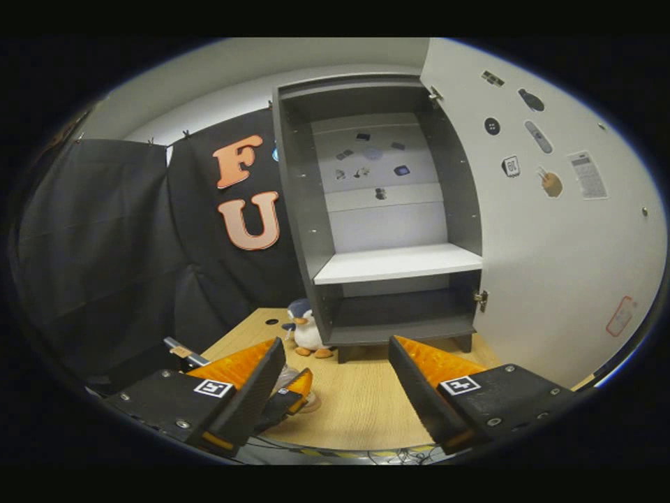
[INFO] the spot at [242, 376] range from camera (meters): 0.085
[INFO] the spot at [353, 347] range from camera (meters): 0.593
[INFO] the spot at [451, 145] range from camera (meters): 0.483
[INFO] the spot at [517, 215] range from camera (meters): 0.263
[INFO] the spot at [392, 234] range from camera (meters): 0.738
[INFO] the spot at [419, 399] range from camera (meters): 0.076
